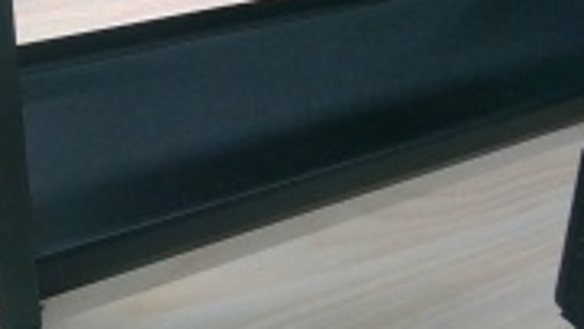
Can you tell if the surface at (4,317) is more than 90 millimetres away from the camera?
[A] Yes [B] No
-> A
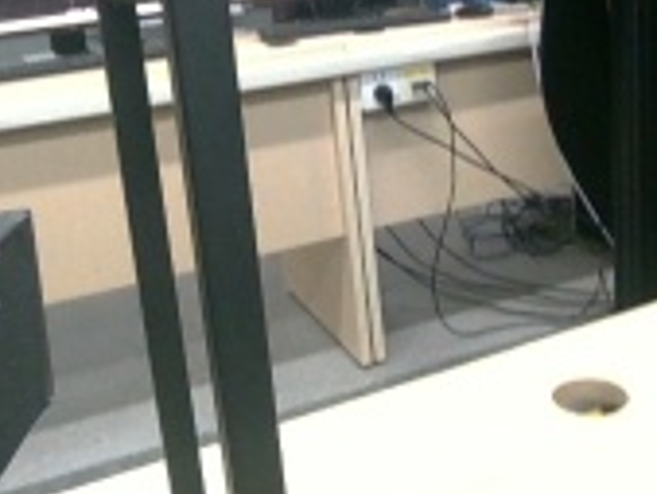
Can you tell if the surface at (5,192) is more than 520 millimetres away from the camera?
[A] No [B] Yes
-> B
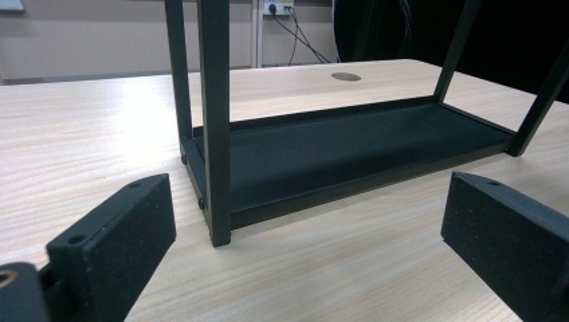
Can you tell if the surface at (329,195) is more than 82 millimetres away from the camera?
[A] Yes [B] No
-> A
